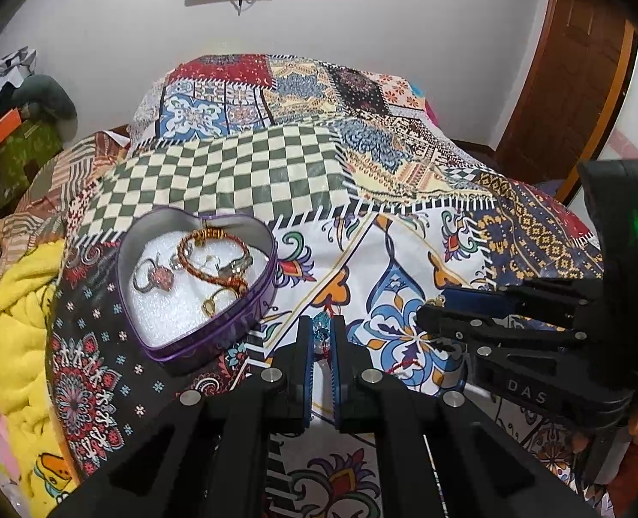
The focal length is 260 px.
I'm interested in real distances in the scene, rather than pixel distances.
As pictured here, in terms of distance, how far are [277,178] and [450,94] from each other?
1846 millimetres

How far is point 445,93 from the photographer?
137.2 cm

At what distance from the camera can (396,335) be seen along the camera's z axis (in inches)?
6.03

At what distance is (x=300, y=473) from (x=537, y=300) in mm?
166

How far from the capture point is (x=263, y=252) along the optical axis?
0.151 m

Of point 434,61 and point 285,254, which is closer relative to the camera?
point 285,254

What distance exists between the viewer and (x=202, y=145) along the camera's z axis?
0.229m

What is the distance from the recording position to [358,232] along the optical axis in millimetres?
182

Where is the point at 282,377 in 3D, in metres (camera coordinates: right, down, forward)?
(-0.012, 0.038, 0.079)

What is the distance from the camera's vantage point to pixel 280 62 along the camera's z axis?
0.533 meters

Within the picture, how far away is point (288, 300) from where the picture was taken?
0.160m

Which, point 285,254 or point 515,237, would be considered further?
point 515,237

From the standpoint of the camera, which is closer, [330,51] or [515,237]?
[515,237]

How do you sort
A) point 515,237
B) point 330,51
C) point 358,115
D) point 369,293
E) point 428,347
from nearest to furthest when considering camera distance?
point 428,347
point 369,293
point 515,237
point 358,115
point 330,51

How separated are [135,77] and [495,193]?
1487 mm

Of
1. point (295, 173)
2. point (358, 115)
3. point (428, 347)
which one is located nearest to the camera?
point (428, 347)

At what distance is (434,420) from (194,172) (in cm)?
24.0

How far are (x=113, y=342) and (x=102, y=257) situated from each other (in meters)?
0.064

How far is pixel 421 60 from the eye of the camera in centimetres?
115.3

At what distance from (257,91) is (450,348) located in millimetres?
571

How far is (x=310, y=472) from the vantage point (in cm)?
9.1

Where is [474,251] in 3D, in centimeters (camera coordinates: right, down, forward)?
(13.4, -0.7, 19.9)

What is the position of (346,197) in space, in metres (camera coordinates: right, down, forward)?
(0.020, -0.046, 0.192)
